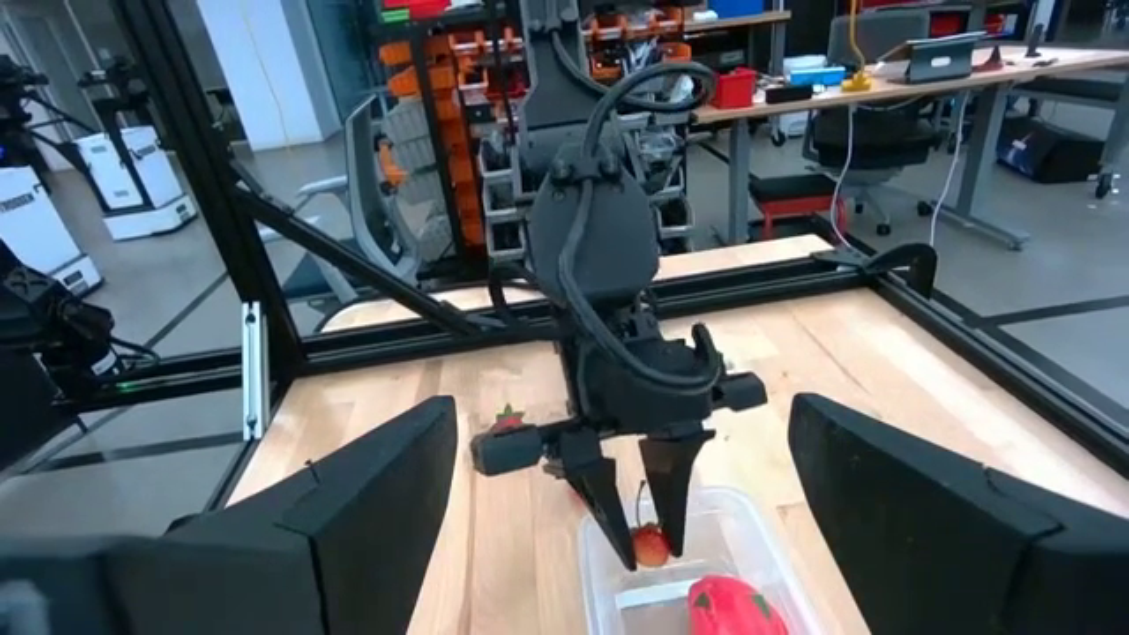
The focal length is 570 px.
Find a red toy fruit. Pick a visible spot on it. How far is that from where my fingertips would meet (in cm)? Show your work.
Where the fingertips would meet: pixel (622, 417), depth ≈ 10.9 cm
Red toy fruit: pixel (731, 609), depth ≈ 31.8 cm
Ahead = object depth − fingertip depth = 31.8 − 10.9 = 20.9 cm
Right of the fingertips ≈ 8.2 cm
Down from the fingertips ≈ 14.4 cm
Total distance = √(ahead² + right² + down²) = √(20.9² + 8.2² + 14.4²) = 26.7 cm
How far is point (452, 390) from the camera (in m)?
0.63
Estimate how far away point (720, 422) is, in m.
0.53
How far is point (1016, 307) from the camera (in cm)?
212.3
